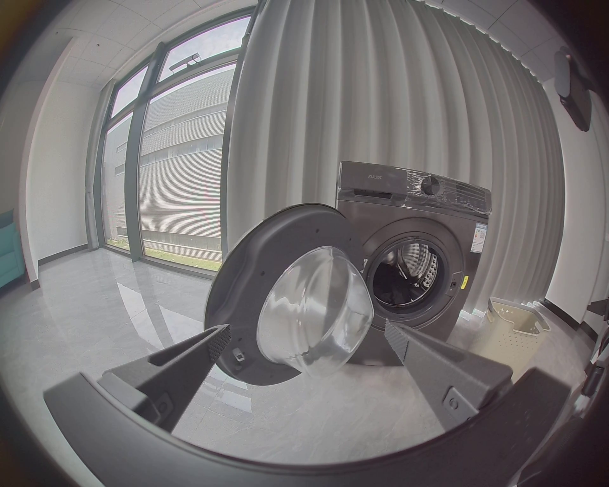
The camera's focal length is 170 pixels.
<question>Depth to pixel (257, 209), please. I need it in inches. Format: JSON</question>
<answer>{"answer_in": 37.4}</answer>
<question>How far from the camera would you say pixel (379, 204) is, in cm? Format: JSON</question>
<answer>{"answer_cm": 47.7}</answer>
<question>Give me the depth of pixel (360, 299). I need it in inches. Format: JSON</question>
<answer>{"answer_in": 14.5}</answer>
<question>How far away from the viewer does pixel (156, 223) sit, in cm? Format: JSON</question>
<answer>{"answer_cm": 142.4}</answer>
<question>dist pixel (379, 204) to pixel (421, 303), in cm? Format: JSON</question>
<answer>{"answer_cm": 44.7}</answer>
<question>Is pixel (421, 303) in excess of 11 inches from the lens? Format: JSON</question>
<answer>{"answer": true}</answer>
